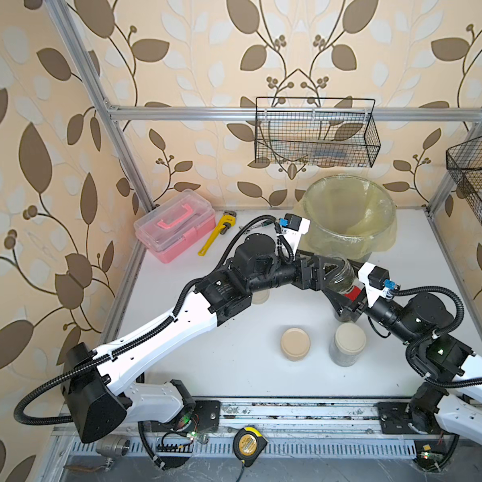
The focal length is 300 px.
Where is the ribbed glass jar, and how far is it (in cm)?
(339, 280), 61.2 cm
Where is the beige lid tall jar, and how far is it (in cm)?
(349, 339), 76.0 cm
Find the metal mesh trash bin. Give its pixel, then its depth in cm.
(355, 217), 95.0 cm
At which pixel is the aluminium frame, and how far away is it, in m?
(287, 429), 0.752 m
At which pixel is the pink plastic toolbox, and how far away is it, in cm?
(168, 230), 101.4 cm
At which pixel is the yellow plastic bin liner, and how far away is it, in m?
(355, 217), 0.950 m
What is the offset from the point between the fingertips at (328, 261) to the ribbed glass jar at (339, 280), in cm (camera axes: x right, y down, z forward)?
1.4, 3.7, -4.4
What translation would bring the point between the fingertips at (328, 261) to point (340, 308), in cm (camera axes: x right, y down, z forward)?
1.8, 9.8, -3.1
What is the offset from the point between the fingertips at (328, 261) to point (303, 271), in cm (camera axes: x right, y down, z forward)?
-6.6, 1.4, -8.6
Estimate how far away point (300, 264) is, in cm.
57.0
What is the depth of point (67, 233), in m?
0.791
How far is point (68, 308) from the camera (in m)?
0.794
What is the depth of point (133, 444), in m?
0.725
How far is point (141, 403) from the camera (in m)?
0.518
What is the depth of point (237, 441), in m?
0.698
